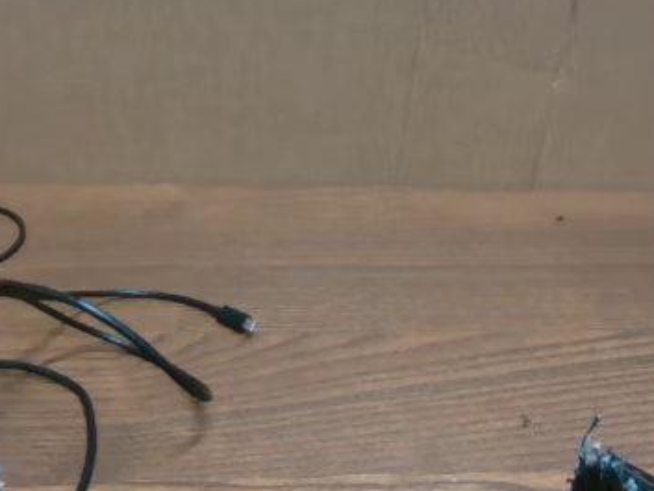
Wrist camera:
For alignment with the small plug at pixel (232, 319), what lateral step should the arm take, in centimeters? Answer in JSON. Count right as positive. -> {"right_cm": -4}
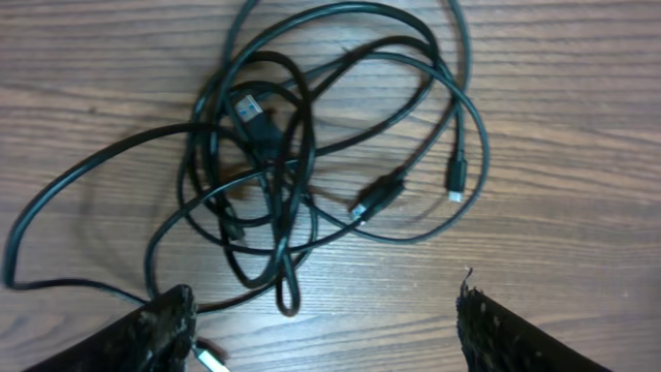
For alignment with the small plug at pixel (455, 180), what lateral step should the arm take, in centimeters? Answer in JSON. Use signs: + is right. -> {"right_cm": 9}
